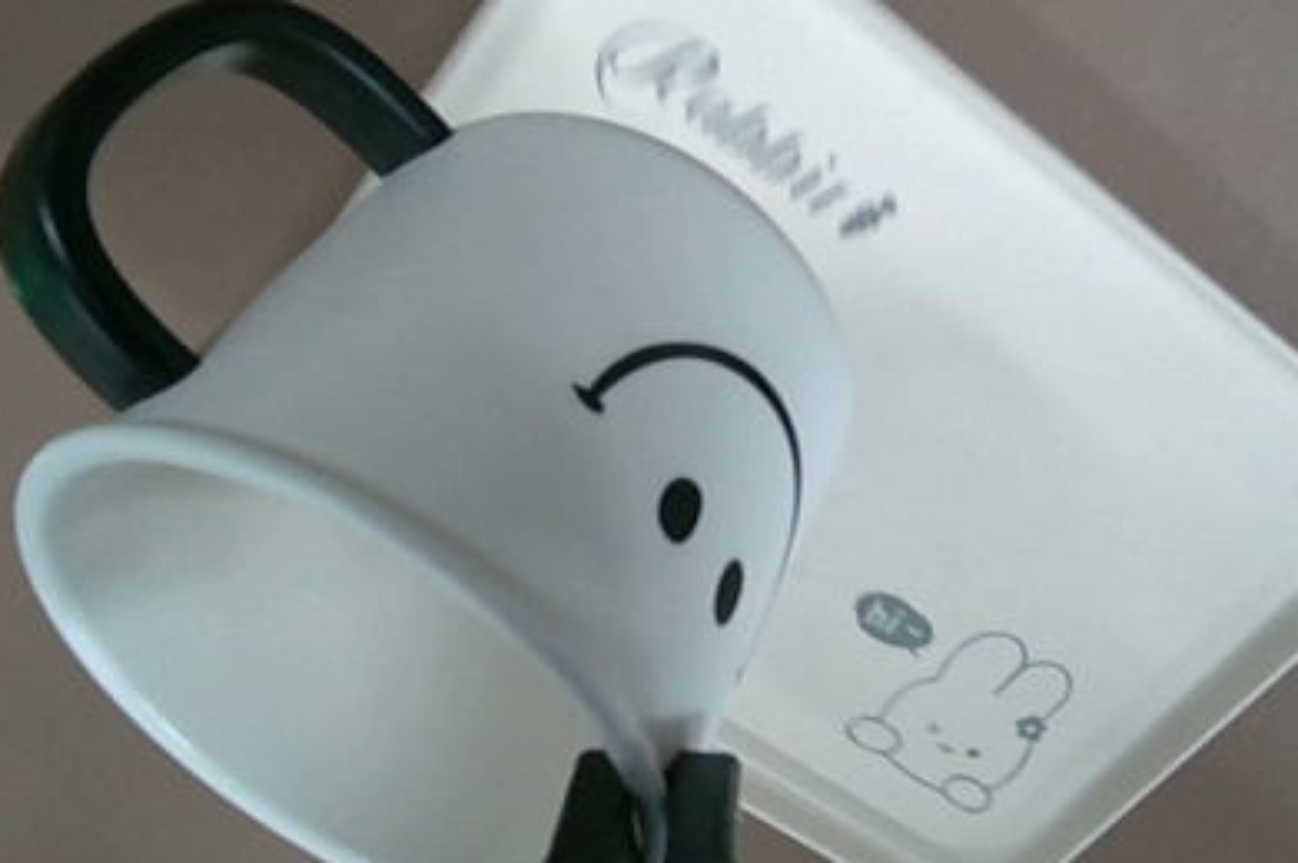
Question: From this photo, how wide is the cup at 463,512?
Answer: 9.8 centimetres

